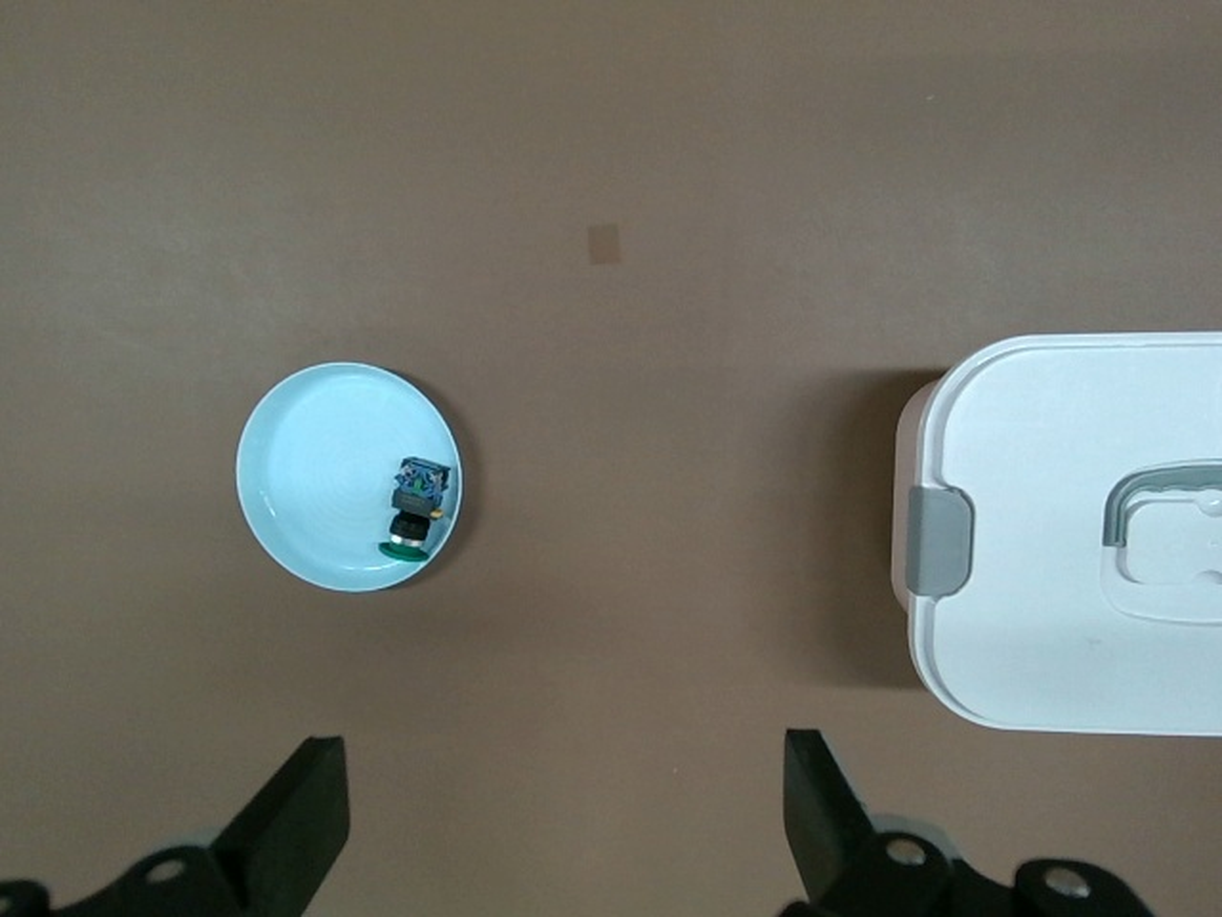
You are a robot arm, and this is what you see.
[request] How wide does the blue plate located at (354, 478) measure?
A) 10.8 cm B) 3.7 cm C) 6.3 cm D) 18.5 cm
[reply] D) 18.5 cm
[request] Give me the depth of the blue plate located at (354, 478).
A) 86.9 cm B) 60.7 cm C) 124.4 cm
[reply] B) 60.7 cm
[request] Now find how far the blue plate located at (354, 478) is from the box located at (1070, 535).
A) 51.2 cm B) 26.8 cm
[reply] A) 51.2 cm
